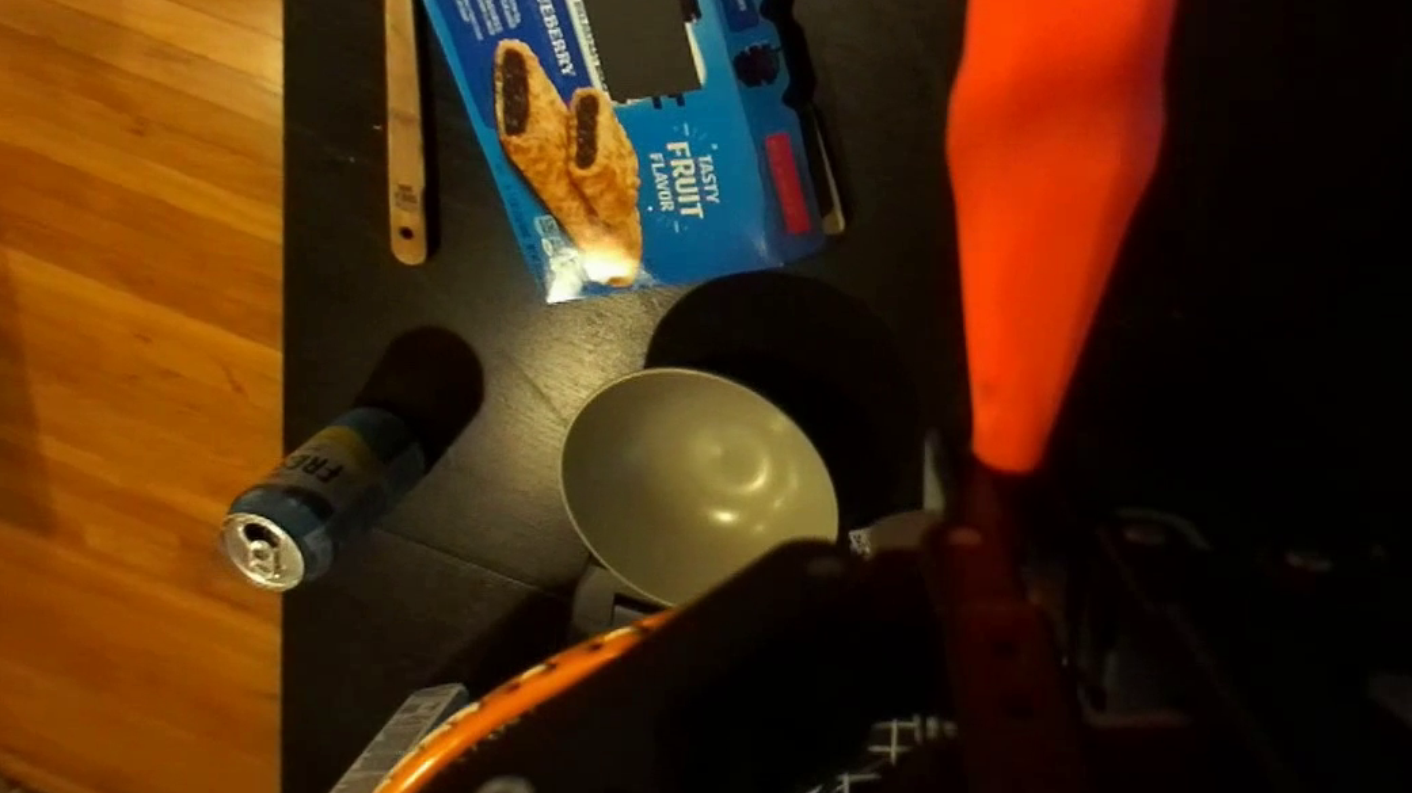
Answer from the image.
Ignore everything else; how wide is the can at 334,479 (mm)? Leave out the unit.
62
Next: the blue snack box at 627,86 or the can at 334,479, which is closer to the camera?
blue snack box
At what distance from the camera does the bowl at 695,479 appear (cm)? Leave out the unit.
61.1
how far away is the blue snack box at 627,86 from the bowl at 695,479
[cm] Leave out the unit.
24.3
